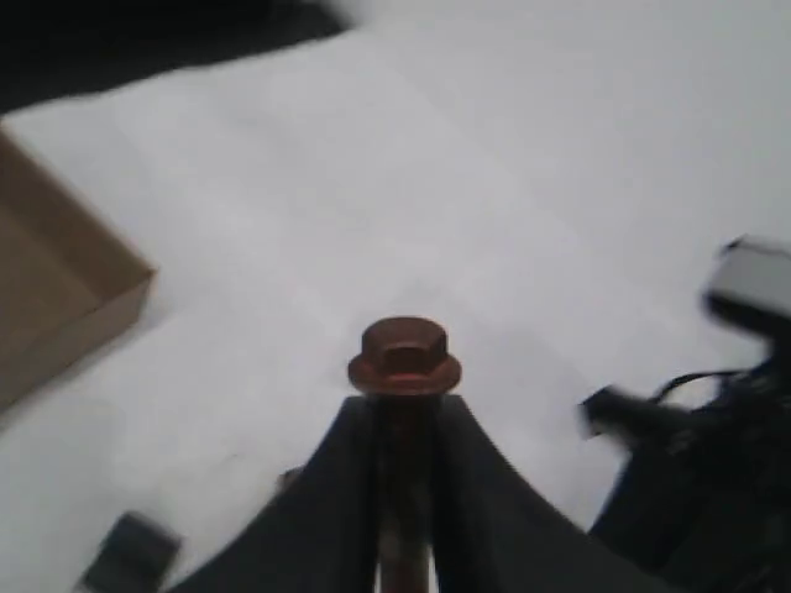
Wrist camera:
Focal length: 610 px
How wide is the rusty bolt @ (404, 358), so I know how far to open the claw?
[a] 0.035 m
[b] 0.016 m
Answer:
[b] 0.016 m
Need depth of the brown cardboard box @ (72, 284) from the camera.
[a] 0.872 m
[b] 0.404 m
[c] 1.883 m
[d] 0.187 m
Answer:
[b] 0.404 m
